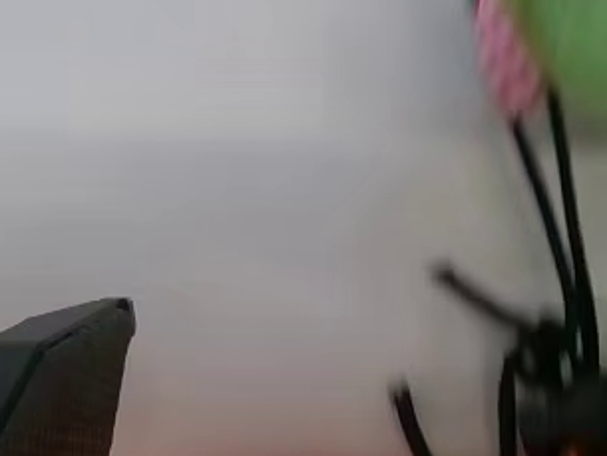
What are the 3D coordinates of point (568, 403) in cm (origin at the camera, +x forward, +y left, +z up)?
(11.0, -3.8, -2.5)

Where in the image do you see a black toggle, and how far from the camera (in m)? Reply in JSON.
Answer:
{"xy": [598, 421], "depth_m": 0.106}

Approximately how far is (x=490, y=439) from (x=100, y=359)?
0.058 metres

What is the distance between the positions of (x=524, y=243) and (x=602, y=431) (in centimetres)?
3.5

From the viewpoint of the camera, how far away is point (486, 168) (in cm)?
13.5

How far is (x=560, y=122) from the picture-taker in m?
0.136

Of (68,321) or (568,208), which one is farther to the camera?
(568,208)

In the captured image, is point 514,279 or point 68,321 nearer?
point 68,321

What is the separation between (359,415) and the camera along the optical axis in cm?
11.6

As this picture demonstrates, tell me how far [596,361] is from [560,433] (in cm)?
1.4

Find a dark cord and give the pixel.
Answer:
(576, 233)

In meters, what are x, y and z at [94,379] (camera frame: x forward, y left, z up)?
(0.087, 0.023, -0.017)

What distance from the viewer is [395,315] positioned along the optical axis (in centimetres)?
12.4

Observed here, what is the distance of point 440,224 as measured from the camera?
0.131 m

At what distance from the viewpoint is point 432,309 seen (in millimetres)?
124

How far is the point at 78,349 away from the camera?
8.3cm

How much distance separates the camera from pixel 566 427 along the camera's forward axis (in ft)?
0.353

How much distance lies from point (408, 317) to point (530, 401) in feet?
0.074
